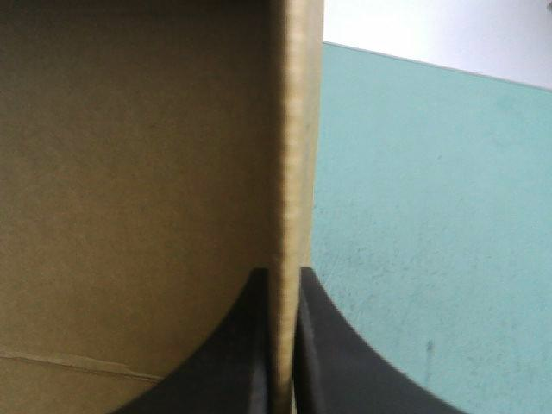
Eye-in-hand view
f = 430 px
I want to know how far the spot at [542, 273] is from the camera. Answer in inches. approx. 17.7 in
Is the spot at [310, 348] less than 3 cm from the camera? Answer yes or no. no
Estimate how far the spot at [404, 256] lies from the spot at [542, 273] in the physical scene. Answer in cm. approx. 14.7 cm
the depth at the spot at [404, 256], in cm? approx. 44.6 cm
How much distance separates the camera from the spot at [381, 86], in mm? approx. 536 mm
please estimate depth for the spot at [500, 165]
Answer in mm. approx. 502 mm
